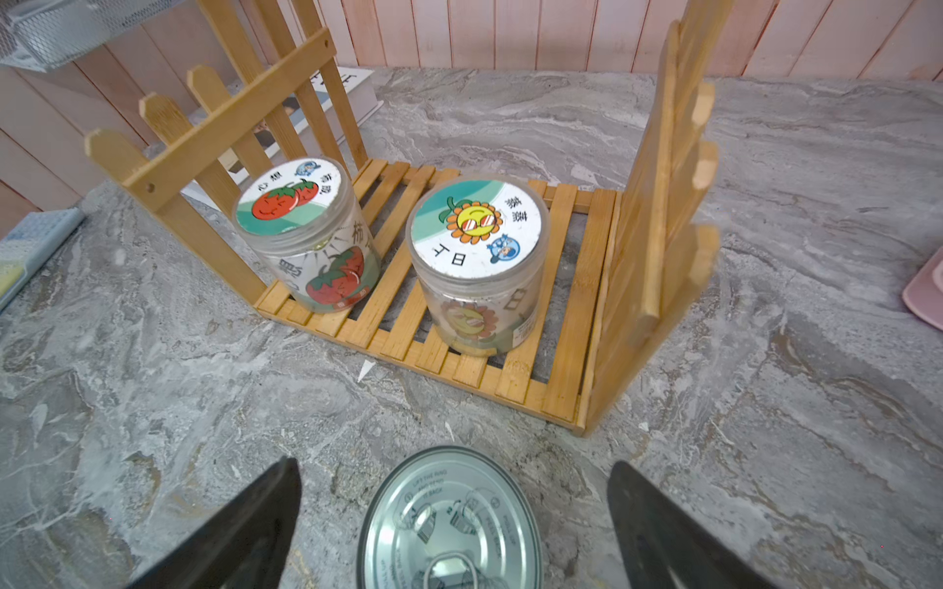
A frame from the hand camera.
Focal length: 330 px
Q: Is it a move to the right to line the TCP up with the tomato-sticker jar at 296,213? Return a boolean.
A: false
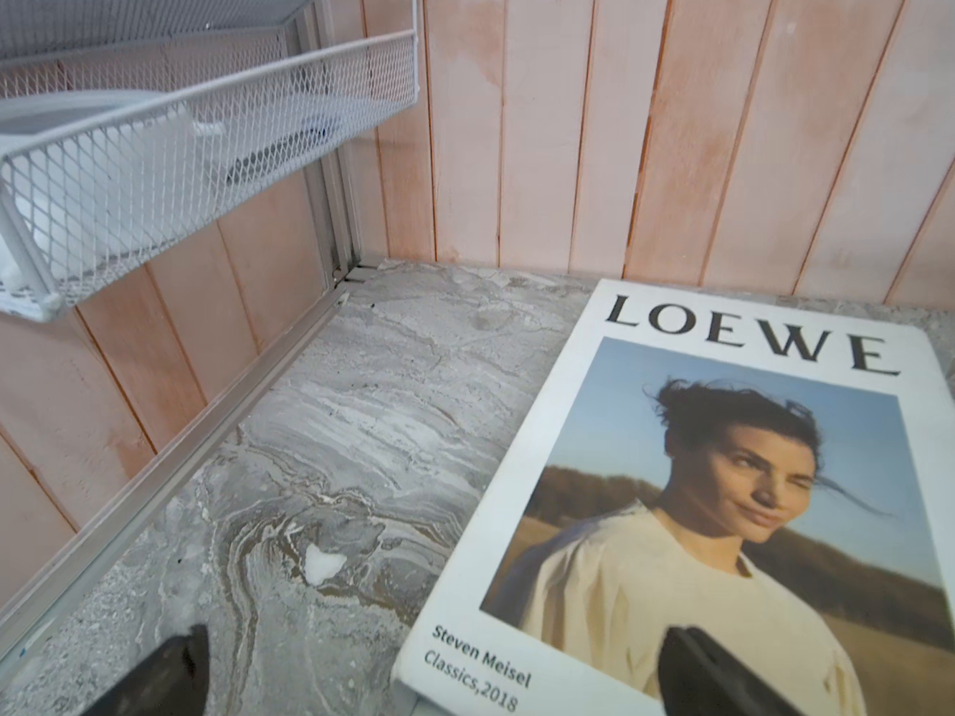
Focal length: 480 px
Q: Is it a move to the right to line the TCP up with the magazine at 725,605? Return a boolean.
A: true
